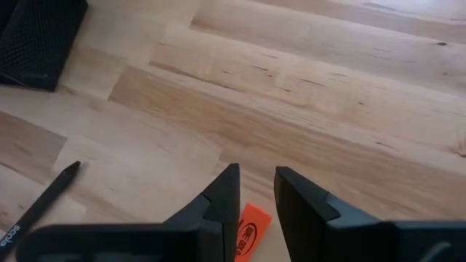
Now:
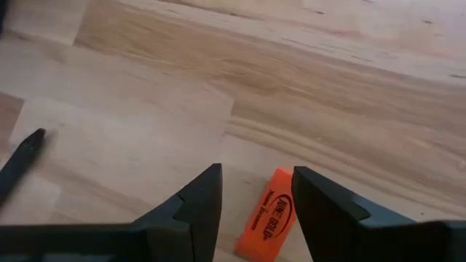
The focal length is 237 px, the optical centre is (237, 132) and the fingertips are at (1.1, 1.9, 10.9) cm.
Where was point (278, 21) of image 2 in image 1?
[258, 94]
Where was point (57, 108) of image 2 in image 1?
[90, 146]
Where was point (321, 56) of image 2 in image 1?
[287, 122]
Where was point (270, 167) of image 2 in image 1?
[242, 201]
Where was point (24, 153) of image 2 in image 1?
[62, 179]
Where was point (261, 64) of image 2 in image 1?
[244, 125]
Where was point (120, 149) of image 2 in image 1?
[134, 180]
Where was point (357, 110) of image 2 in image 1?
[309, 163]
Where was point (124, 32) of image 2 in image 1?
[146, 93]
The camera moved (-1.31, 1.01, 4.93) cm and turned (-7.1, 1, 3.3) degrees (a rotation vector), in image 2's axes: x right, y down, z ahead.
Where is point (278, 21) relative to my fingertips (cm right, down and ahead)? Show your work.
In image 1: (258, 94)
Lens distortion: small
Without the rotation = (258, 94) rotated by (7.1, -1, -3.3) degrees = (251, 62)
Shift in y = 62 − 21 = 41 px
Pixels from centre = 62 − 132 = -70 px
Depth = (focal length × move down − pixels from centre × move ahead) / shift = (237 × 1.01 − (-70) × 4.93) / 41 = (239.37 − (-345.1)) / 41 = 584.47 / 41 = 14.3 cm
Right of the camera = (x − centre x) × depth / focal length = (278 − 237) × 14.3 / 237 = 2.5 cm
Down from the camera = (y − centre y) × depth / focal length = (21 − 132) × 14.3 / 237 = -6.7 cm
From the fingertips = (right, down, depth) − fingertips = (2.5, -6.7, 14.3) − (1.1, 1.9, 10.9) = (1.4, -8.6, 3.4) cm
Between the fingers? no
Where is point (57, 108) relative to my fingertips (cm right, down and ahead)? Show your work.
In image 1: (90, 146)
Lens distortion: small
Without the rotation = (90, 146) rotated by (7.1, -1, -3.3) degrees = (85, 125)
Shift in x = 85 − 57 = 28 px
Pixels from centre = 85 − 237 = -152 px
Depth = (focal length × move right − pixels from centre × move ahead) / shift = (237 × (-1.31) − (-152) × 4.93) / 28 = (-310.47 − (-749.36)) / 28 = 438.89 / 28 = 15.7 cm
Right of the camera ≈ -12.1 cm
Down from the camera ≈ -1.6 cm
From the fingertips = (right, down, depth) − fingertips = (-12.1, -1.6, 15.7) − (1.1, 1.9, 10.9) = (-13.2, -3.5, 4.8) cm
Between the fingers? no
